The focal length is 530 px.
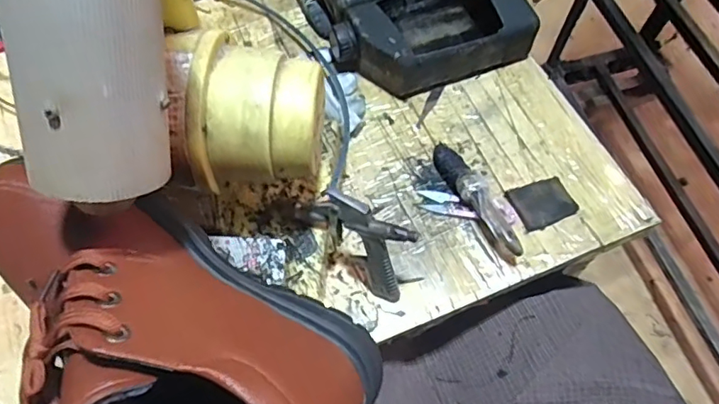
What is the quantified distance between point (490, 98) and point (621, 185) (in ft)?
0.569

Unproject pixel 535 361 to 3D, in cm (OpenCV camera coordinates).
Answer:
(17.5, 15.9, 52.4)

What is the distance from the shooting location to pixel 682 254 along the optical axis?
1068 mm

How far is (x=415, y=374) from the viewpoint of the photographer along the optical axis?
0.579 meters

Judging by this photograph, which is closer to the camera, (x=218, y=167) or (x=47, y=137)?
(x=47, y=137)

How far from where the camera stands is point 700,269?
3.397ft

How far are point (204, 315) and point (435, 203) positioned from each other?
1.062ft

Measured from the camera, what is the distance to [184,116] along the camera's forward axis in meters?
0.352

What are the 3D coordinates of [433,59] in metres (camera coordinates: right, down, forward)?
(0.082, -0.158, 0.585)

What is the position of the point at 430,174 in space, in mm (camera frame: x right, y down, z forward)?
(77, -30, 570)

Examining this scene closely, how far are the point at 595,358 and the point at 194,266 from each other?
380 mm

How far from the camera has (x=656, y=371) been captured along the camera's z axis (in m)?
0.502

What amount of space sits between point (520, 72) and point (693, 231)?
1.922 feet

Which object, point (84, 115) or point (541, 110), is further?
point (541, 110)

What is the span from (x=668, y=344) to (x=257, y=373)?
0.985 m

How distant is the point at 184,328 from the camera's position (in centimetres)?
25.9

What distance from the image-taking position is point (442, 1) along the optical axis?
685 mm

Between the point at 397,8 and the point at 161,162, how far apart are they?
0.466 m

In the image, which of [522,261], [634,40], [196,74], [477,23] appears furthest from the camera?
[634,40]

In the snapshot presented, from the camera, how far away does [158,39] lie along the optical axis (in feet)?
0.788

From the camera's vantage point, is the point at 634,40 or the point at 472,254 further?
the point at 634,40

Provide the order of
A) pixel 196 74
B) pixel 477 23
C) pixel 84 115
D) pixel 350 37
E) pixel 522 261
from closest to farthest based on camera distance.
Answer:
1. pixel 84 115
2. pixel 196 74
3. pixel 522 261
4. pixel 350 37
5. pixel 477 23

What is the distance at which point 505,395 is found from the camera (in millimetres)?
530
